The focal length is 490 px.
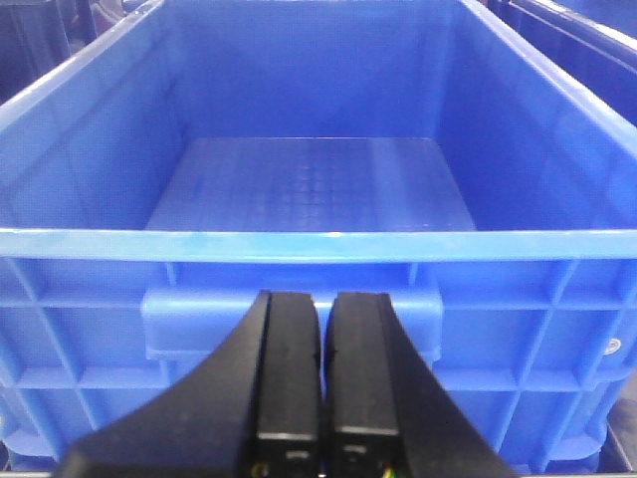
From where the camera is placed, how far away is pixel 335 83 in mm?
536

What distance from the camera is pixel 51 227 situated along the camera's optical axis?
270 mm

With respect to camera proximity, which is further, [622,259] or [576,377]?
[576,377]

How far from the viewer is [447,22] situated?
0.531m

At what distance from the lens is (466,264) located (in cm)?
17.4

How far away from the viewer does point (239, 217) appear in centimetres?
45.2

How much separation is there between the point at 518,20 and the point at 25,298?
0.579 m

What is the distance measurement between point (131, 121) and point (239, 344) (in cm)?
33.7

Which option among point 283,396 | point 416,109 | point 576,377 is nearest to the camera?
point 283,396

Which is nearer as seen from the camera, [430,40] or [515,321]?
[515,321]

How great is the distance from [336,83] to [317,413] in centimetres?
49.3

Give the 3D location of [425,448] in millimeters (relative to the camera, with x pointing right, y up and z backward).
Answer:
(16, -31, -66)

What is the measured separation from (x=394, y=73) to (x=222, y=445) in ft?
1.638

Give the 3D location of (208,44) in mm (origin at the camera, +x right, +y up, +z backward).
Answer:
(-106, 187, -532)

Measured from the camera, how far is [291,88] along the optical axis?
1.764 ft

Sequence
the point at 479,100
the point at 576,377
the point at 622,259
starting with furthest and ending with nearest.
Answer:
1. the point at 479,100
2. the point at 576,377
3. the point at 622,259

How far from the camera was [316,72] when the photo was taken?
544mm

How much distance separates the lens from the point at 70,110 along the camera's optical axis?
29.8cm

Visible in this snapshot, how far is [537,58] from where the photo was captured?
0.321 meters

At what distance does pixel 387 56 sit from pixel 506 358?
1.319 ft

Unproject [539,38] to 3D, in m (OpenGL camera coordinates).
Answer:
(0.249, 0.192, -0.530)

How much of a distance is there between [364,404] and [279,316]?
32 millimetres

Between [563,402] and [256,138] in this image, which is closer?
[563,402]
